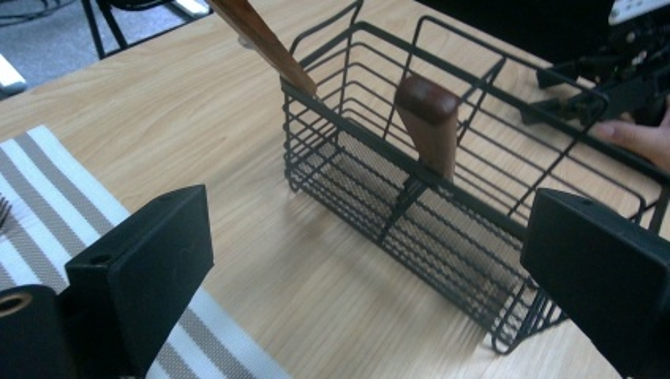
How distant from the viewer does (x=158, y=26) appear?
147.9 cm

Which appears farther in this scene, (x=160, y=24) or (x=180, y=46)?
(x=160, y=24)

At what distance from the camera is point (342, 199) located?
0.296 metres

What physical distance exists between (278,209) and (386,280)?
0.105m

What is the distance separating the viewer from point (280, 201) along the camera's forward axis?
296 millimetres

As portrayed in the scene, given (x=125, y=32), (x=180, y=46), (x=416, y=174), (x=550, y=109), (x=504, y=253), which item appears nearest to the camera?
(x=416, y=174)

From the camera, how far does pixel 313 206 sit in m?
0.296

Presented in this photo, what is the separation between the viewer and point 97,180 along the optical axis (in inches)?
11.52

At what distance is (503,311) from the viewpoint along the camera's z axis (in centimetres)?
25.4

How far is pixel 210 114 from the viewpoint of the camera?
1.148 feet

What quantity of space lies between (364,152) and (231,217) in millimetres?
139

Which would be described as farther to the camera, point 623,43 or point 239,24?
point 623,43

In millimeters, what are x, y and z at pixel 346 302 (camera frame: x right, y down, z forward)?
(9, 82, 250)

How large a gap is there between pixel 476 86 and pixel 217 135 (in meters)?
0.239

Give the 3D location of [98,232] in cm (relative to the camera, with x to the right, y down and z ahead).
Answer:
(-18.4, 3.3, 26.5)

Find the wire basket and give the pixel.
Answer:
(443, 180)

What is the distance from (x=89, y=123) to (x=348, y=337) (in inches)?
12.28

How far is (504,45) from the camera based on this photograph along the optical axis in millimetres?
480
